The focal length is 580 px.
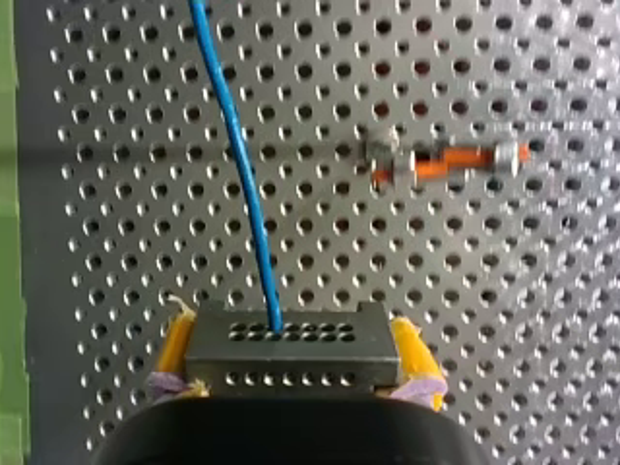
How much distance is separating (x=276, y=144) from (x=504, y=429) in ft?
0.684

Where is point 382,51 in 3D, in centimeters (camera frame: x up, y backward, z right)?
(9.3, -30.5, 3.7)

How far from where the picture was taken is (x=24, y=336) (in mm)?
334

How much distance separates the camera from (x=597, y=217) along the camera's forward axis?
1.046 feet

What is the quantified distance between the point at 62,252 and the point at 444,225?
214mm

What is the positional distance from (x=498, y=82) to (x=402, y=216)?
83 millimetres

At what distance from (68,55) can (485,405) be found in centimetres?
30.1

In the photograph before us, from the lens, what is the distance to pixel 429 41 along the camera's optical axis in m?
0.304

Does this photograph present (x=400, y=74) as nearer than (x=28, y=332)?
Yes

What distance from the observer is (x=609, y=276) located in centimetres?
32.4

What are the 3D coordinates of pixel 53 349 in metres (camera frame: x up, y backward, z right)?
(-0.069, -0.336, -0.151)

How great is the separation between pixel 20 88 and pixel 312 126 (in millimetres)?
158

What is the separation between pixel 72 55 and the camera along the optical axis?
307 millimetres

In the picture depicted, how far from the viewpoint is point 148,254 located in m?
0.325

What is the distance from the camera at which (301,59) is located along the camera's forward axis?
30.6 centimetres

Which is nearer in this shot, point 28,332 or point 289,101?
point 289,101

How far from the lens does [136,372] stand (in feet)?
1.105

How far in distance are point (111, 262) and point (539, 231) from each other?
23.7 cm

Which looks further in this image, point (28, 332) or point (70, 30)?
point (28, 332)

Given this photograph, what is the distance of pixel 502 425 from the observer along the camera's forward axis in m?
0.339

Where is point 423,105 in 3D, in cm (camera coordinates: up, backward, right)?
(6.7, -31.3, 6.0)
